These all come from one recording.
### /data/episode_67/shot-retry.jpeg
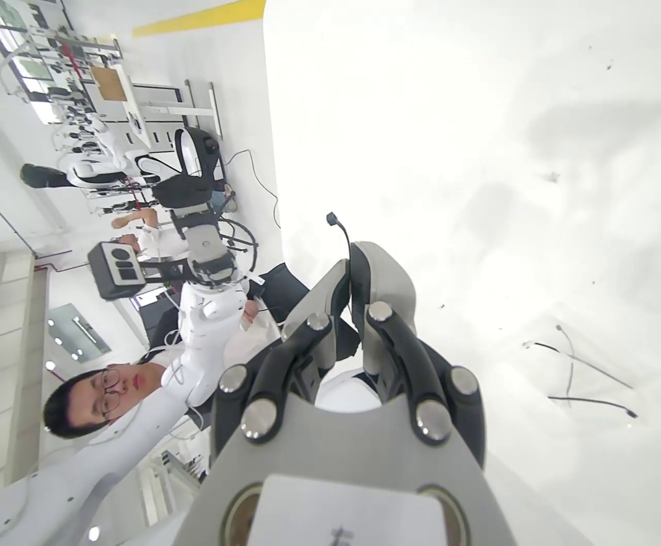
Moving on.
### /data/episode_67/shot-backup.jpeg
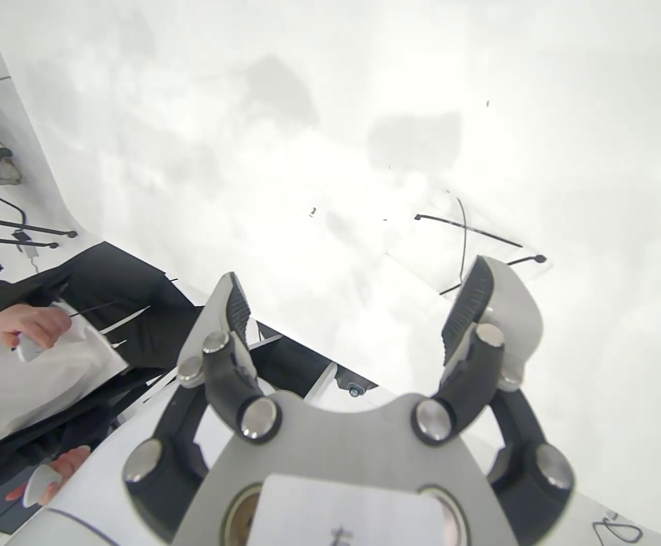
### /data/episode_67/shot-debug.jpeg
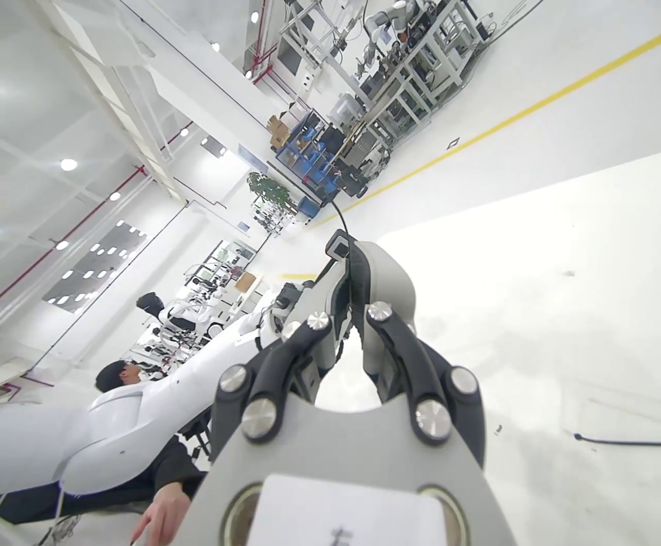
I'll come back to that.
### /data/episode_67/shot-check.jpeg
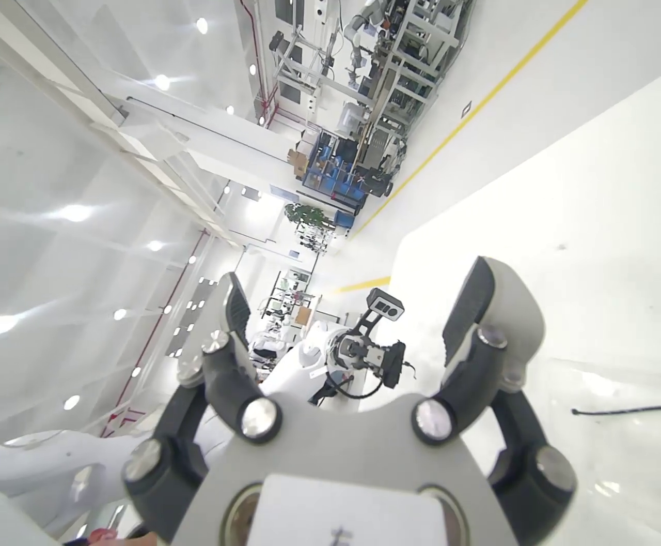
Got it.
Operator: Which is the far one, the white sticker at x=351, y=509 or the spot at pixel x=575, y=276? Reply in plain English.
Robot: Comparing how far the white sticker at x=351, y=509 and the spot at pixel x=575, y=276 are from the camera, the farther is the spot at pixel x=575, y=276.
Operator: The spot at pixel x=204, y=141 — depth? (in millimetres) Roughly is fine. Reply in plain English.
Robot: From the lens, the spot at pixel x=204, y=141 is about 4968 millimetres away.
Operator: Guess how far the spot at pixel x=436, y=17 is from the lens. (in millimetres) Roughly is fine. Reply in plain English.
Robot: The range from the camera to the spot at pixel x=436, y=17 is 3015 millimetres.
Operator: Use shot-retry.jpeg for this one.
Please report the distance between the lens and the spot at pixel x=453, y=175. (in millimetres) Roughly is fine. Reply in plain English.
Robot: The estimated depth of the spot at pixel x=453, y=175 from the camera is 271 millimetres.
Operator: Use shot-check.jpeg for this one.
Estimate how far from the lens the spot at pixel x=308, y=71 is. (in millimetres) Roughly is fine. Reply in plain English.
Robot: The range from the camera to the spot at pixel x=308, y=71 is 3764 millimetres.
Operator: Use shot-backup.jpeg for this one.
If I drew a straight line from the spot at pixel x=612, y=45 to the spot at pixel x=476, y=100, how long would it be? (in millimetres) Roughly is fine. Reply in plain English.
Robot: The real-world distance between the spot at pixel x=612, y=45 and the spot at pixel x=476, y=100 is approximately 70 millimetres.
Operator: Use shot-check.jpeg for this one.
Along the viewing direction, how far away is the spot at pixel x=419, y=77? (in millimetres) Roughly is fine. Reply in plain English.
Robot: The spot at pixel x=419, y=77 is at a depth of 3335 millimetres.
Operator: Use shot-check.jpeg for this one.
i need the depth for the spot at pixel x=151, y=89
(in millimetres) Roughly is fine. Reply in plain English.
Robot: From the lens, the spot at pixel x=151, y=89 is about 4387 millimetres away.
